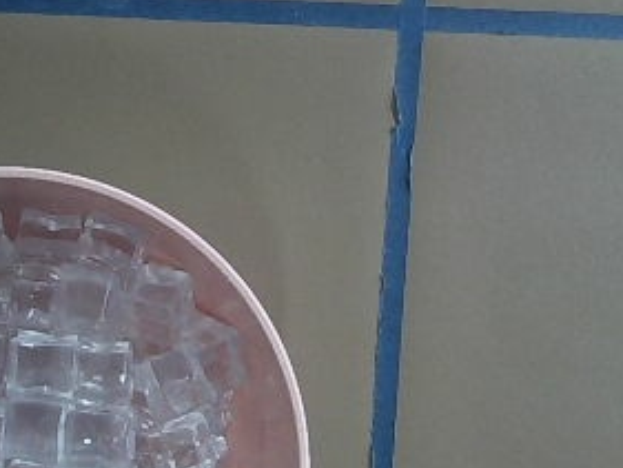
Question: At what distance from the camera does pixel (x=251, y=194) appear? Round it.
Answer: Approximately 43 cm.

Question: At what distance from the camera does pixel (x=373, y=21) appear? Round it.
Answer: Approximately 43 cm.

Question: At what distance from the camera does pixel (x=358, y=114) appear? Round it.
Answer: Approximately 43 cm.

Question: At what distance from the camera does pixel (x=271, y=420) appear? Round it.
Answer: Approximately 37 cm.

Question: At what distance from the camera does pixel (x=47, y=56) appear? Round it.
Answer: Approximately 42 cm.

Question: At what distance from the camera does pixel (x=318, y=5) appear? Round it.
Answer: Approximately 43 cm.

